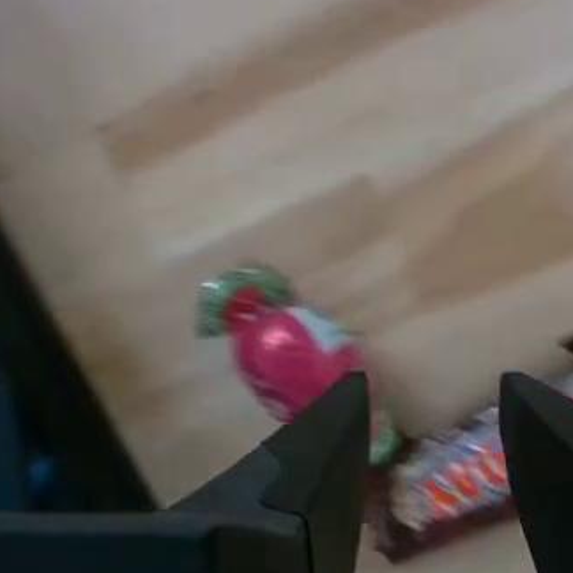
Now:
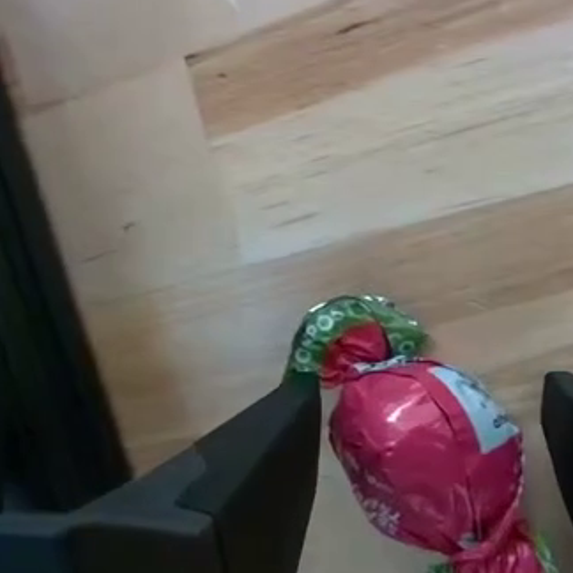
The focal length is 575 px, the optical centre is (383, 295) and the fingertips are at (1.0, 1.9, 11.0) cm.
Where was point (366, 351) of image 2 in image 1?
[251, 306]
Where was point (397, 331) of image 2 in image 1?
[268, 289]
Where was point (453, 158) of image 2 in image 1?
[282, 170]
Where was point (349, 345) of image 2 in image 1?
[239, 304]
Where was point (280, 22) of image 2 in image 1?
[155, 96]
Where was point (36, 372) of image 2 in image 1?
[33, 362]
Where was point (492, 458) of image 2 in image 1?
[335, 358]
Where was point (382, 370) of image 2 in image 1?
[263, 317]
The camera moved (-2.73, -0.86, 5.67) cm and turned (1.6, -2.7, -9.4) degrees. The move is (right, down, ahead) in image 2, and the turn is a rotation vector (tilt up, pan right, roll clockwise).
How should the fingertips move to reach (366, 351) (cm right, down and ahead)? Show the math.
Match in image 1: (251, 306)
Lens distortion: small
Without the rotation = (251, 306) rotated by (-1.6, 2.7, 9.4) degrees = (278, 303)
Shift in x = 278 - 366 = -88 px
Pixels from centre = 278 - 383 = -105 px
Depth = (focal length * move right - pixels from centre * move ahead) / shift = (575 * (-2.73) - (-105) * 5.67) / (-88) = (-1569.75 - (-595.35)) / (-88) = -974.4 / (-88) = 11.1 cm
Right of the camera = (x - centre x) * depth / focal length = (366 - 383) * 11.1 / 575 = -0.3 cm
Down from the camera = (y - centre y) * depth / focal length = (351 - 295) * 11.1 / 575 = 1.1 cm
From the fingertips = (right, down, depth) - fingertips = (-0.3, 1.1, 11.1) - (1.0, 1.9, 11.0) = (-1.3, -0.8, 0.1) cm
Is that point where the fingertips would close? yes
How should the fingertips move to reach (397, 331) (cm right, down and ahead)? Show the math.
Match in image 1: (268, 289)
Lens distortion: small
Without the rotation = (268, 289) rotated by (-1.6, 2.7, 9.4) degrees = (297, 289)
Shift in x = 297 - 397 = -100 px
Pixels from centre = 297 - 383 = -86 px
Depth = (focal length * move right - pixels from centre * move ahead) / shift = (575 * (-2.73) - (-86) * 5.67) / (-100) = (-1569.75 - (-487.62)) / (-100) = -1082.13 / (-100) = 10.8 cm
Right of the camera = (x - centre x) * depth / focal length = (397 - 383) * 10.8 / 575 = 0.3 cm
Down from the camera = (y - centre y) * depth / focal length = (331 - 295) * 10.8 / 575 = 0.7 cm
From the fingertips = (right, down, depth) - fingertips = (0.3, 0.7, 10.8) - (1.0, 1.9, 11.0) = (-0.7, -1.2, -0.2) cm
Is that point where the fingertips would close? maybe
